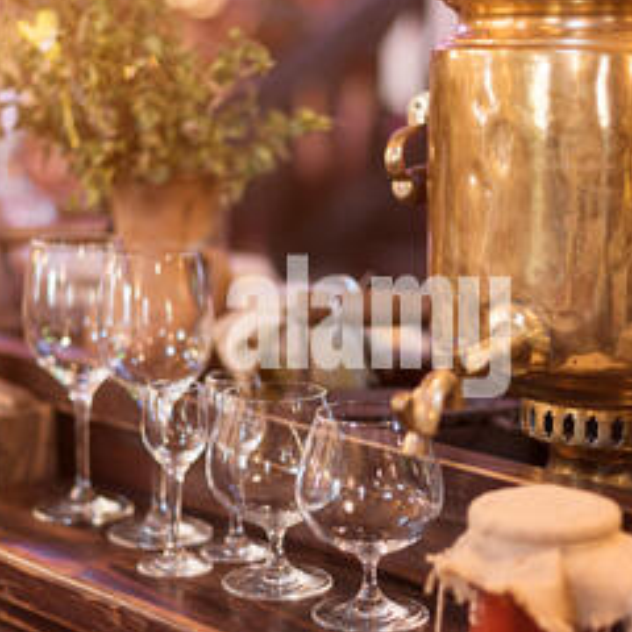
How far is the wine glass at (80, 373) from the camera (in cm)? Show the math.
Edges: (67, 240), (87, 527)
Real span ≈ 30.7 cm
Span in the image = sqrt((87 - 67)^2 + (527 - 240)^2) = 288 px
Focal length ≈ 1420 px
Depth = focal length * real span / span in the image = 1420 * 30.7 / 288 = 151.4 cm
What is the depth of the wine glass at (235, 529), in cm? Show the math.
Edges: (227, 373), (223, 565)
Real span ≈ 18.4 cm
Span in the image = sqrt((227 - 223)^2 + (565 - 373)^2) = 192 px
Depth = focal length * real span / span in the image = 1420 * 18.4 / 192 = 136.1 cm
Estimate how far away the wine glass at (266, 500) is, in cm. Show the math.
Edges: (267, 384), (275, 602)
Real span ≈ 18.7 cm
Span in the image = sqrt((275 - 267)^2 + (602 - 384)^2) = 218 px
Depth = focal length * real span / span in the image = 1420 * 18.7 / 218 = 121.8 cm
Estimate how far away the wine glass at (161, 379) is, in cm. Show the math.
Edges: (159, 249), (159, 577)
Real span ≈ 32.4 cm
Span in the image = 577 - 249 = 328 px
Depth = focal length * real span / span in the image = 1420 * 32.4 / 328 = 140.3 cm
